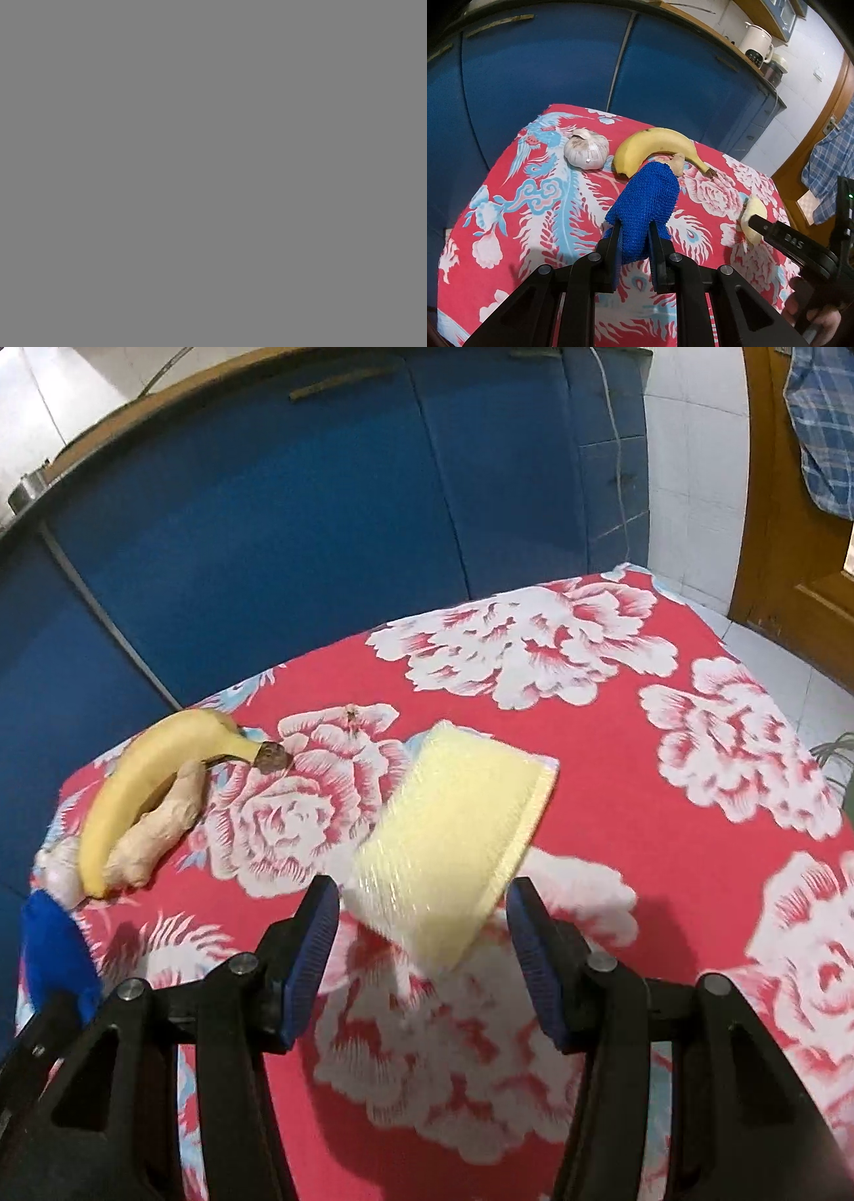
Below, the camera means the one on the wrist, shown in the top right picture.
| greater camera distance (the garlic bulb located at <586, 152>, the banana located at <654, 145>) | banana |
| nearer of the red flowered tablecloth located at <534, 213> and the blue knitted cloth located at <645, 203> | blue knitted cloth |
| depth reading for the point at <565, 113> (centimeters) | 26.1 |
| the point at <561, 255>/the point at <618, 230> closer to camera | point at <618, 230> |
